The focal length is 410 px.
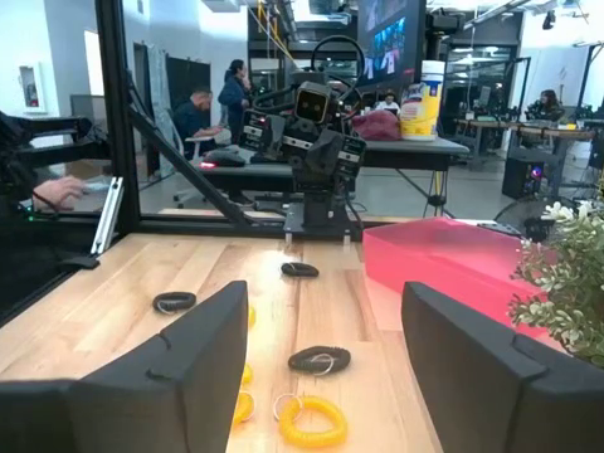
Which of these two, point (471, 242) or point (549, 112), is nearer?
point (471, 242)

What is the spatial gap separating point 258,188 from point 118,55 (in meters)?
0.53

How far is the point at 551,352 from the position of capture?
68 millimetres

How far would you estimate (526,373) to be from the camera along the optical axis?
2.45 inches

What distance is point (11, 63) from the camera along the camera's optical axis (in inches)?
172.03

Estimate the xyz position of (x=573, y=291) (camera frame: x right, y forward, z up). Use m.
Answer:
(0.177, 0.270, -0.042)

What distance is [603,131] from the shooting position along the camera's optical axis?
398.4 centimetres

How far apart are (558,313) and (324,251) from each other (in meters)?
0.46

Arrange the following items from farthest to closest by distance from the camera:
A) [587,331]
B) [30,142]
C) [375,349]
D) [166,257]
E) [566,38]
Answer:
[566,38] > [30,142] > [166,257] > [375,349] > [587,331]

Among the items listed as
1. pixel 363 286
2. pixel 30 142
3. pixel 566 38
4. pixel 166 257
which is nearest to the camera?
pixel 363 286

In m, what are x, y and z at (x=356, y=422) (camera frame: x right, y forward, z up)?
(0.045, 0.336, -0.161)

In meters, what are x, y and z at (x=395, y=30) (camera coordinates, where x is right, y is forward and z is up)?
(0.260, 1.144, 0.545)

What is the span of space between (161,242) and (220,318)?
694 mm

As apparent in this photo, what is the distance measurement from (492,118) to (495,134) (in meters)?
0.36

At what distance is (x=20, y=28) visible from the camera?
14.248ft

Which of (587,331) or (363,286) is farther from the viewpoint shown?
(363,286)

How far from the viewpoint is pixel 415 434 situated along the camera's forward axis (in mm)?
325

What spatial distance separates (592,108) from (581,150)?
17.38 inches

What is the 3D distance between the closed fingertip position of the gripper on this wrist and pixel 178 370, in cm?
5.6

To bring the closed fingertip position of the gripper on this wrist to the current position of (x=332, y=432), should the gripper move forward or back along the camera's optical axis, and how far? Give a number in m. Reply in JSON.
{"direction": "forward", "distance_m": 0.208}

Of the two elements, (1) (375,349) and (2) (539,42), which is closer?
(1) (375,349)

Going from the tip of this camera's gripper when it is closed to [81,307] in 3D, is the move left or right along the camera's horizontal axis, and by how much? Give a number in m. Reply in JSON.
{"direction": "left", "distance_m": 0.282}

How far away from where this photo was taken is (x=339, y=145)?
22.75 inches

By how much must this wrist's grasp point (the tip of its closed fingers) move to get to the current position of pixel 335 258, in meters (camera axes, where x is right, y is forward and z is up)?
(0.047, 0.573, -0.034)

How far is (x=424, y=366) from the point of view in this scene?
0.306ft

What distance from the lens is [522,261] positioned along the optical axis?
34.5 centimetres

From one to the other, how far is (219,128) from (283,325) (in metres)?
4.22
